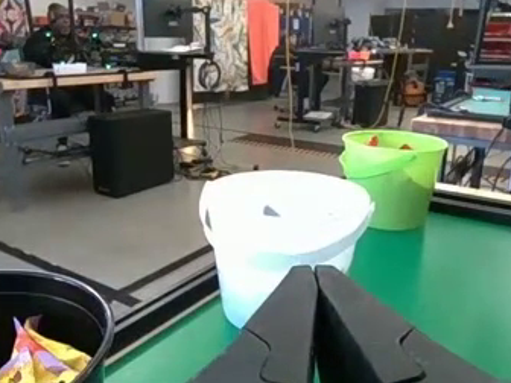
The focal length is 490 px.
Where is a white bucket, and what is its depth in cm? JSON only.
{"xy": [311, 205], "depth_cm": 50.3}
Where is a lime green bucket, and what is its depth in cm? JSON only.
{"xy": [393, 170], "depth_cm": 64.3}
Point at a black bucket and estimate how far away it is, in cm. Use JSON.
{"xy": [28, 294], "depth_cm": 28.0}
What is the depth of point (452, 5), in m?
5.147
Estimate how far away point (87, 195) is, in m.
3.631
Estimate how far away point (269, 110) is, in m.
5.984
